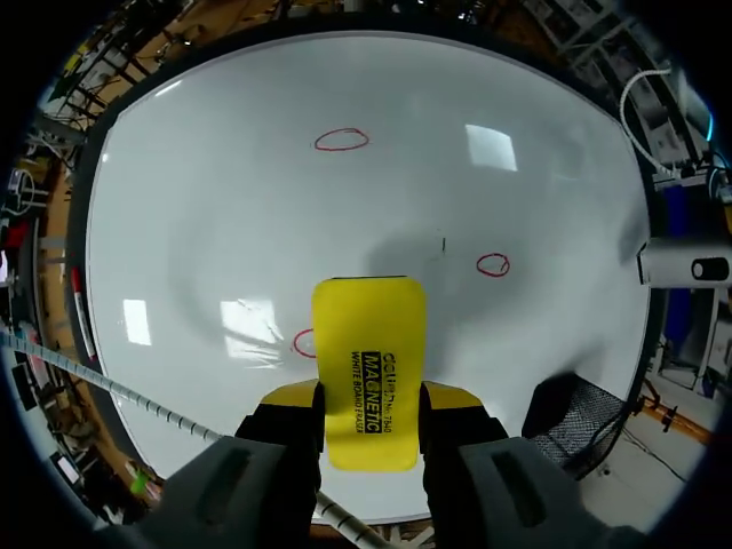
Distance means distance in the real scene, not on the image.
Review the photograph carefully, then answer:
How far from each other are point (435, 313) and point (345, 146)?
14.3 cm

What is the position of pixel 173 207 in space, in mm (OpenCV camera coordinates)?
(-180, -66, 156)

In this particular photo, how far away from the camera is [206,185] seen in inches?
6.20

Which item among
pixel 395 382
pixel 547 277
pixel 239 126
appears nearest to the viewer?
pixel 395 382

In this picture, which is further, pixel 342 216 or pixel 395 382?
pixel 342 216

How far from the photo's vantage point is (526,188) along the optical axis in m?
0.173

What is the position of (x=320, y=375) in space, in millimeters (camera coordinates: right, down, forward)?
(-22, 41, 95)

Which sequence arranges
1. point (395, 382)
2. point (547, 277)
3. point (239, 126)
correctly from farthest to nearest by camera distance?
point (547, 277), point (239, 126), point (395, 382)

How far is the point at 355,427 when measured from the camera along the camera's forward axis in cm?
9.5

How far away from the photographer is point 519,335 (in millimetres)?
182

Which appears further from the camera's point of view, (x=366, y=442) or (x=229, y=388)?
(x=229, y=388)

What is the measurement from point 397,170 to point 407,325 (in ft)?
0.406

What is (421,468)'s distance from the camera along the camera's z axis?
0.186 metres

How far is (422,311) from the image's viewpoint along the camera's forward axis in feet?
0.301

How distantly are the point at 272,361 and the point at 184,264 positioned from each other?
11.4 cm

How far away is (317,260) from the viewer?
0.168 meters

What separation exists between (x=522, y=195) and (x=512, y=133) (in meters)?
0.064

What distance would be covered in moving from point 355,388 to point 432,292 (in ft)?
0.335

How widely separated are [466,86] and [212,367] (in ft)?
1.148

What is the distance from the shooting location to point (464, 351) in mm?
179

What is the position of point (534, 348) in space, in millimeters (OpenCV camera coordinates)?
(154, 65, 184)

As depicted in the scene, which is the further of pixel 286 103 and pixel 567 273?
pixel 567 273

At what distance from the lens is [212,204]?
6.27 inches
